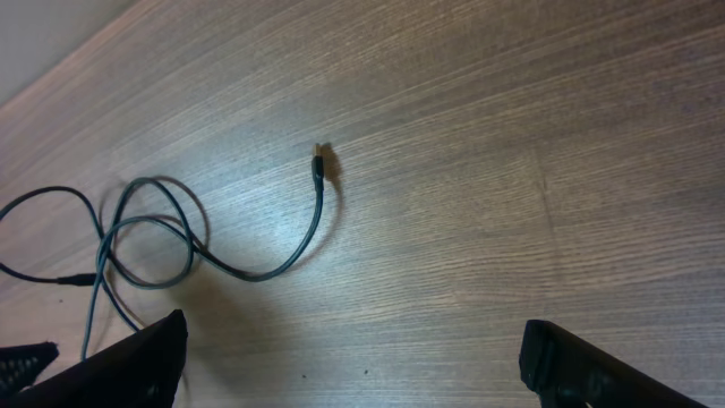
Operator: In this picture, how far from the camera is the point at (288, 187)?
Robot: 33.5 cm
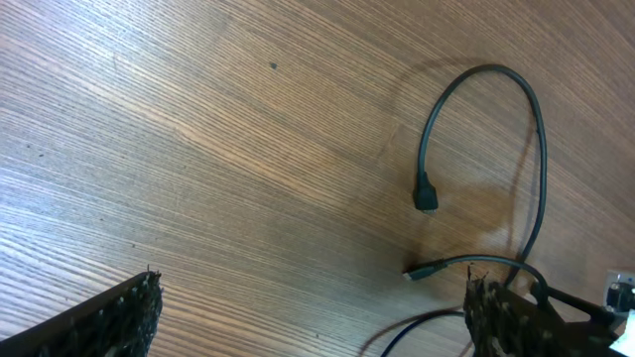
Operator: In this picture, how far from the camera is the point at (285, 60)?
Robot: 25.3 cm
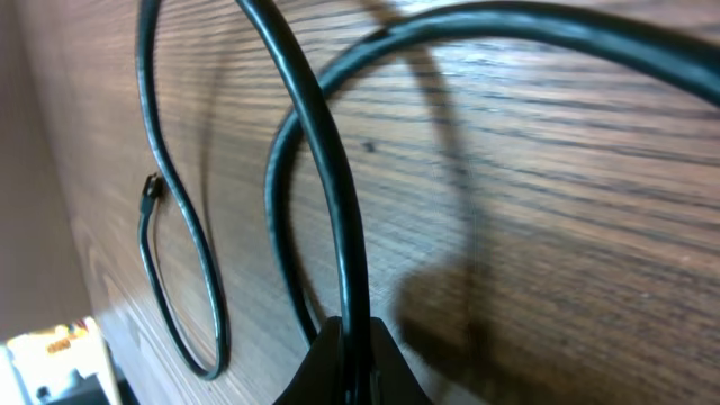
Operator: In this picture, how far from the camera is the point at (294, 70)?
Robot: 7.5 cm
